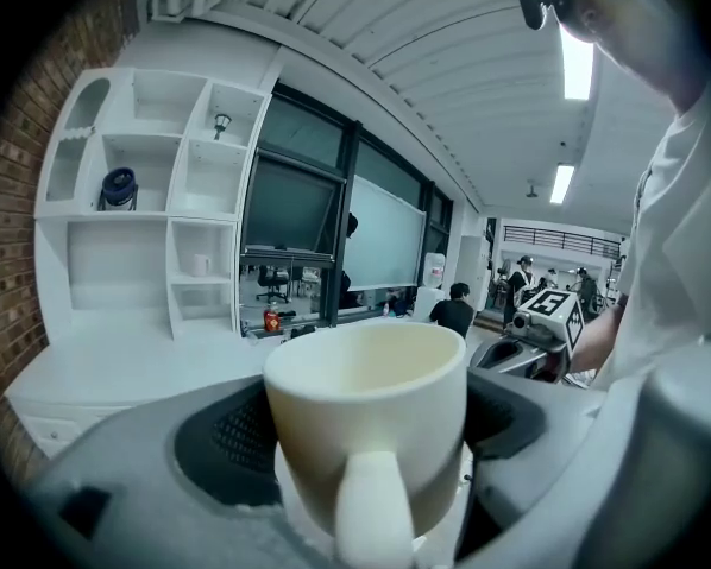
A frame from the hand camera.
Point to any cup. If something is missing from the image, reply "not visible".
[365, 419]
